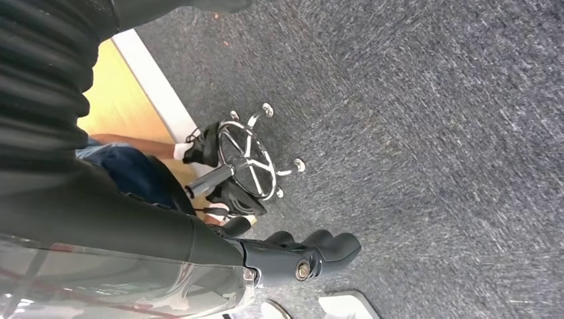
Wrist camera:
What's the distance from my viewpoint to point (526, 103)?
355 mm.
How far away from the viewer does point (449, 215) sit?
480 mm.
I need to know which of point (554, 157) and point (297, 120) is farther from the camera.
Point (297, 120).
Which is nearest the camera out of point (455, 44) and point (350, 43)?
Point (455, 44).
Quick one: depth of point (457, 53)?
384 mm.
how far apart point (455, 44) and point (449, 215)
271 mm.
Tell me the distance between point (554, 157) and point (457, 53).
178 mm.
